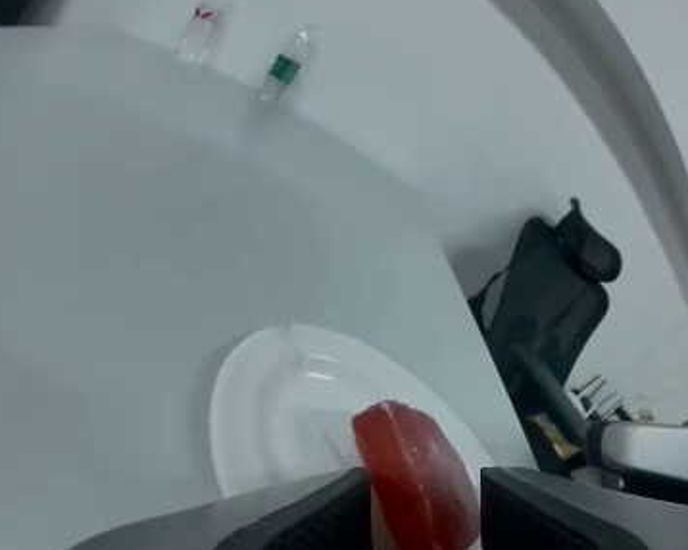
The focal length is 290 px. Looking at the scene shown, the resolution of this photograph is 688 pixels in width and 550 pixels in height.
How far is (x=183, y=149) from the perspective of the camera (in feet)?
0.909

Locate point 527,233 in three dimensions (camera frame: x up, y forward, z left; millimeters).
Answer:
(134, 709, -499)

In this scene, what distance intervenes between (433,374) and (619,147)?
3.738ft

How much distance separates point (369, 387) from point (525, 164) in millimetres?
956

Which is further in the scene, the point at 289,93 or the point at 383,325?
the point at 289,93

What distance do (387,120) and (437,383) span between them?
79.3 centimetres

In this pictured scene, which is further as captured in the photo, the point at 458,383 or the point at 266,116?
the point at 266,116

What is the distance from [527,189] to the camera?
2.747ft

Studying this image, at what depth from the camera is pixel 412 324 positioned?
0.777 ft

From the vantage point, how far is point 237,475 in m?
0.079

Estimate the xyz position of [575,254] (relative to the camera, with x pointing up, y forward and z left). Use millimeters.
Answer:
(96, 753, -730)

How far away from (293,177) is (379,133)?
0.550 metres

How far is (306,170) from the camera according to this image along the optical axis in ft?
1.370

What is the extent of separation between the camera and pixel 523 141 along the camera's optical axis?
2.511 feet

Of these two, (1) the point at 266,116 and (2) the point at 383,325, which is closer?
(2) the point at 383,325

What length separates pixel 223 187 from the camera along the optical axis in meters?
0.257

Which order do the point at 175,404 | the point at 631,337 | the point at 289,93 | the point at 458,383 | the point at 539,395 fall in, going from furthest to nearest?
1. the point at 631,337
2. the point at 289,93
3. the point at 539,395
4. the point at 458,383
5. the point at 175,404

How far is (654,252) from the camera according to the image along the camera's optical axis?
0.871 metres

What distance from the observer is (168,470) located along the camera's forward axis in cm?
8.2

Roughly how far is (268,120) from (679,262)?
1817 mm

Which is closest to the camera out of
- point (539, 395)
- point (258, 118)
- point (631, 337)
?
point (539, 395)

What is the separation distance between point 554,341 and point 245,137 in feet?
3.235

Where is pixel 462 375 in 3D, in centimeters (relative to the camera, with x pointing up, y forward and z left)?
(-8.1, 21.2, -9.4)
